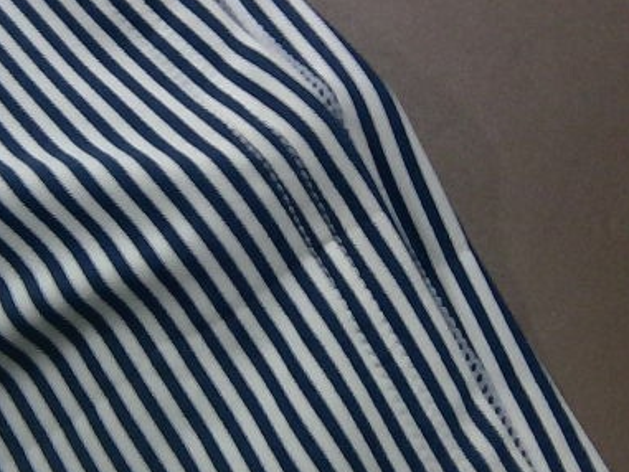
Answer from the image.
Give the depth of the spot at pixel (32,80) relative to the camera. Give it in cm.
19.6
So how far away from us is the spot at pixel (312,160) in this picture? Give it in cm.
18.6
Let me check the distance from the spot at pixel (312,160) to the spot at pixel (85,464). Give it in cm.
8.9
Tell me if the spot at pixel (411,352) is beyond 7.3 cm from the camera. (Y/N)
Y
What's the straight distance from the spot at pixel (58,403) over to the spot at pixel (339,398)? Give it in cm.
6.5
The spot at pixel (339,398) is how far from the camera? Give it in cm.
17.3
